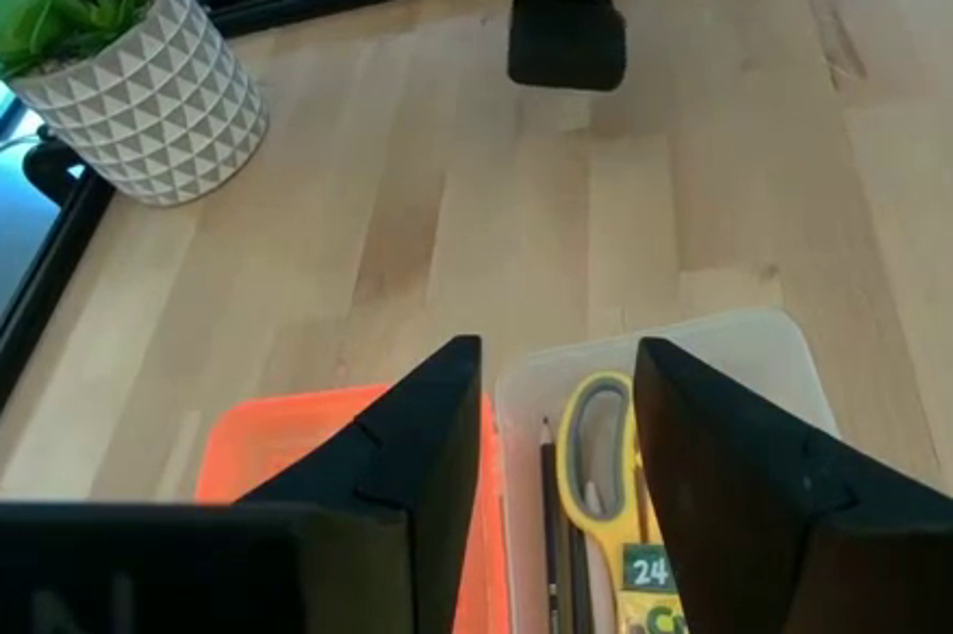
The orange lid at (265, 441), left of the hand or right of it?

Left.

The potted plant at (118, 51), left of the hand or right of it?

Left.

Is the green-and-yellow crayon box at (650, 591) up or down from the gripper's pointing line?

Down.

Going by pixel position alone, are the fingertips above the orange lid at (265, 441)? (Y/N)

Y.

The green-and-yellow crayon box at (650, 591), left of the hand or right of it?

Right.

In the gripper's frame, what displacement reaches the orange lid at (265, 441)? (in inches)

4.8 in left; 5.7 in down; 7.4 in forward.

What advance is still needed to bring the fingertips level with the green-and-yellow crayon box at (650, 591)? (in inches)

Roughly 3.5 in.

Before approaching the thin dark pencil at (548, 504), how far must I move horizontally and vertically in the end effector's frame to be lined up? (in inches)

0.4 in right; 5.8 in down.

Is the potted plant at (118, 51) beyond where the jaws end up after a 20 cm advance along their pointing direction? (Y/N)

Y.

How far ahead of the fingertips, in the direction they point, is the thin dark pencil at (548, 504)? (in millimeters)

Roughly 149 mm.

